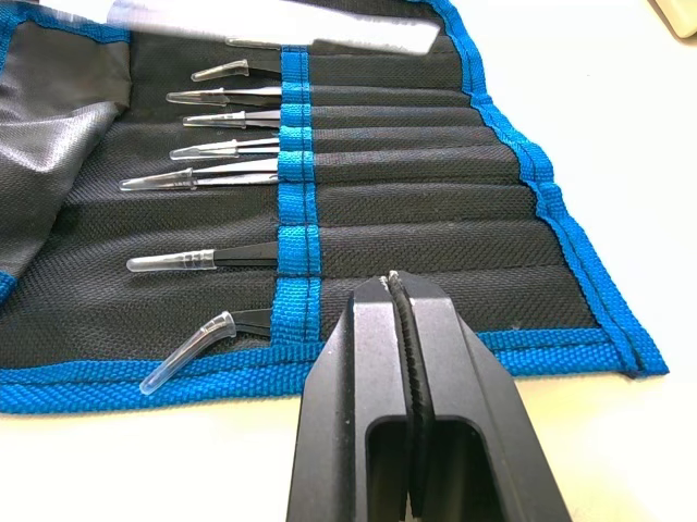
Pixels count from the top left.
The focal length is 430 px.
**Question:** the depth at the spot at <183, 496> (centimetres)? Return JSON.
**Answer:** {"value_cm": 8.1}

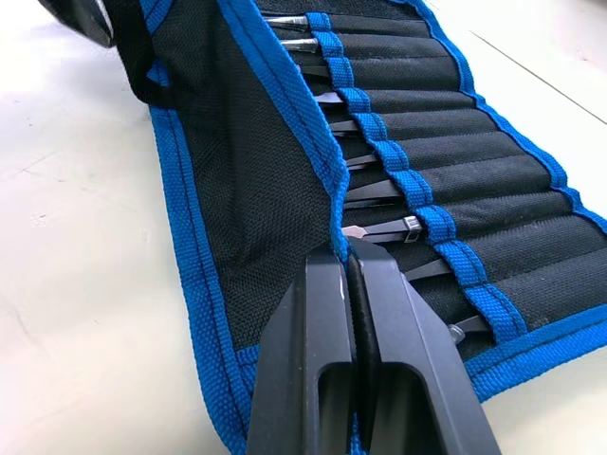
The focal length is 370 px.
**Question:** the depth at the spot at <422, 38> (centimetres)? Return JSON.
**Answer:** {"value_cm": 22.4}

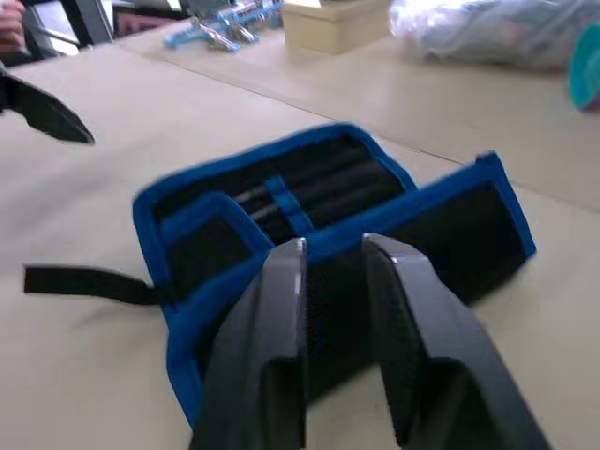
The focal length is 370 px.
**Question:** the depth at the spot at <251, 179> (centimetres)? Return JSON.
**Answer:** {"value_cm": 23.4}

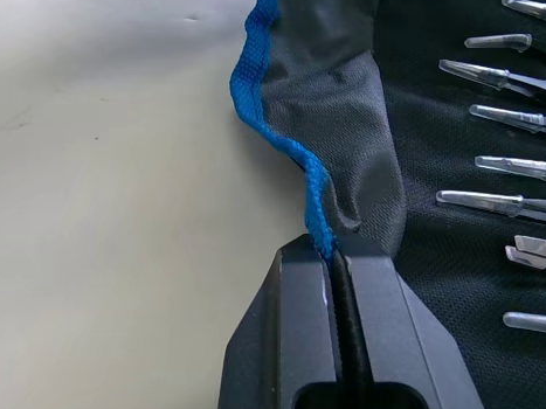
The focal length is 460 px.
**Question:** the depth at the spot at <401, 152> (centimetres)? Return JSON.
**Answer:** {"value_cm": 14.4}

